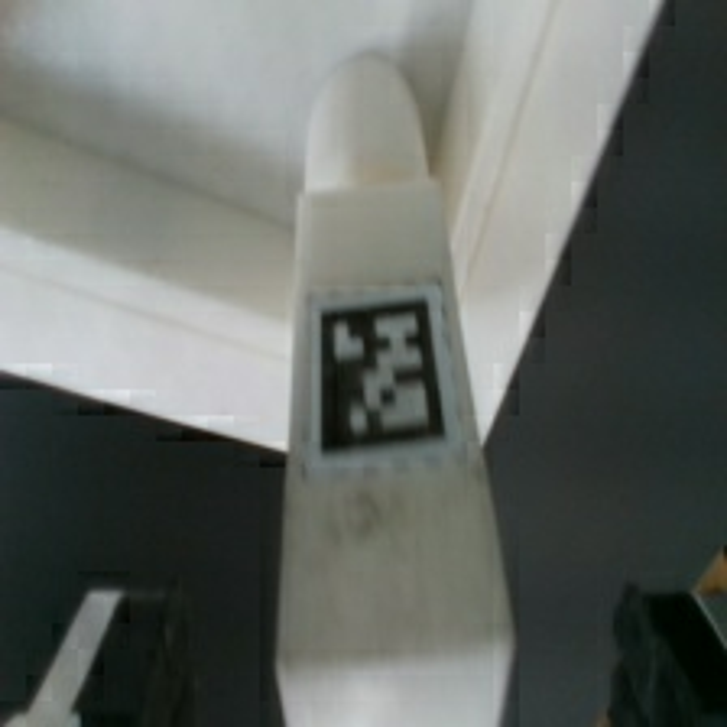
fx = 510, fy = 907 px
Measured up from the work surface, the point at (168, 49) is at 0.0 centimetres.
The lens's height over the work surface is 13.2 centimetres.
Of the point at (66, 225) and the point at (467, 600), the point at (66, 225) is lower.
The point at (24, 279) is 2.7 centimetres above the work surface.
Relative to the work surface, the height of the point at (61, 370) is 2.7 centimetres.
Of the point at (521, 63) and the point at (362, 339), the point at (521, 63) is lower.
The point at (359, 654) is 9.7 centimetres above the work surface.
